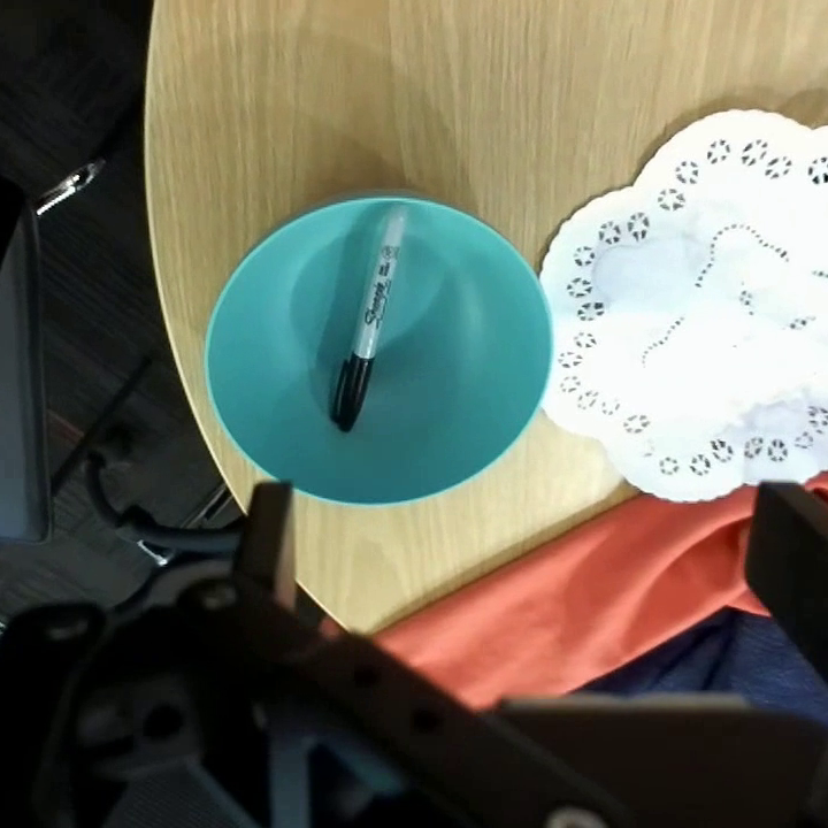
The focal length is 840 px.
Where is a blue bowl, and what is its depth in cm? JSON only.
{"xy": [459, 375], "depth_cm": 47.1}
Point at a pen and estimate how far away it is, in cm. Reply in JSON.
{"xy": [351, 386], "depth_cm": 44.5}
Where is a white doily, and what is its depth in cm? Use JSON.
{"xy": [765, 277], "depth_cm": 46.9}
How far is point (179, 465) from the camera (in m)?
1.400
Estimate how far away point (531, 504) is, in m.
0.553
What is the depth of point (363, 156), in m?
0.421
